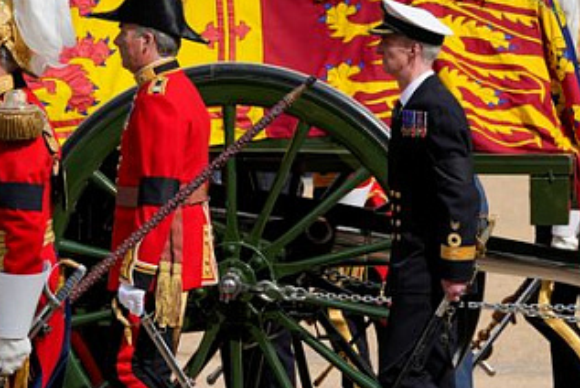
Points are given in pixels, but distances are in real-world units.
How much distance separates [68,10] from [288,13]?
2.86 meters

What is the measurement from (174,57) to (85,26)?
2.20 metres

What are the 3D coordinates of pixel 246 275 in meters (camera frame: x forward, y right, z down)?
(16.72, -0.13, 0.25)

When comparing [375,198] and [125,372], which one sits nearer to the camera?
[125,372]

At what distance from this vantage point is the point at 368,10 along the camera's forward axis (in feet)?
57.7

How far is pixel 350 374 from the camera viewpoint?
660 inches

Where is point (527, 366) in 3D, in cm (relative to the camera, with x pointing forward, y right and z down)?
(2486, 108, 78)

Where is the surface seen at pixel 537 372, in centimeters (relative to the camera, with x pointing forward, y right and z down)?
(2459, 111, 80)

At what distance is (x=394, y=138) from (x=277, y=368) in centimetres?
120

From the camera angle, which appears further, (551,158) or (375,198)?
(375,198)

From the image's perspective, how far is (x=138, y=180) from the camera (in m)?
15.5

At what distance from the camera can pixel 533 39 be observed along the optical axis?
1729 centimetres

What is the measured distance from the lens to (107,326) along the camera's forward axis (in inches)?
686

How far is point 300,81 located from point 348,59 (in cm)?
123

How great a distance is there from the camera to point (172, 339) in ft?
52.5

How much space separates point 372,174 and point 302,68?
1.21m

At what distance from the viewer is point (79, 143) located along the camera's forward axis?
55.1 feet

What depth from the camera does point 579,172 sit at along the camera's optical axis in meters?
17.1

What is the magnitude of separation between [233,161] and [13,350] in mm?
3526

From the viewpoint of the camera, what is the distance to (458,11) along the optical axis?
57.0ft
